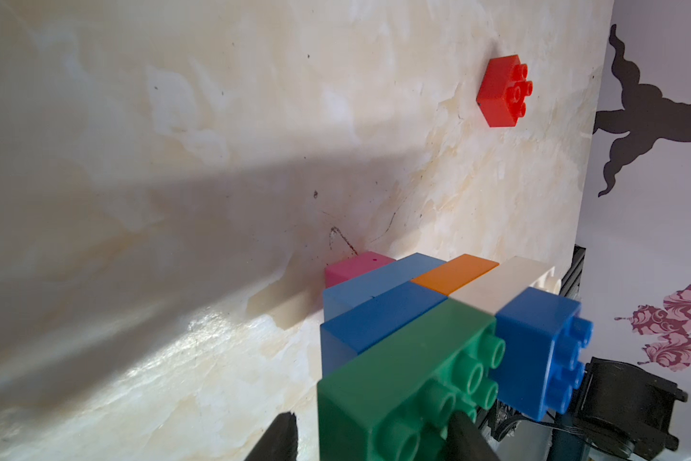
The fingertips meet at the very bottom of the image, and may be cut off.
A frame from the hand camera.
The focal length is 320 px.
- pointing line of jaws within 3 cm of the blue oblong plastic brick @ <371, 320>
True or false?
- true
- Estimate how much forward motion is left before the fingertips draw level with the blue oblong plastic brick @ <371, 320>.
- 2.6 cm
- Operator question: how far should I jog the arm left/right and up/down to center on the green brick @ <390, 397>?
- 0.6 cm right, then 2.3 cm up
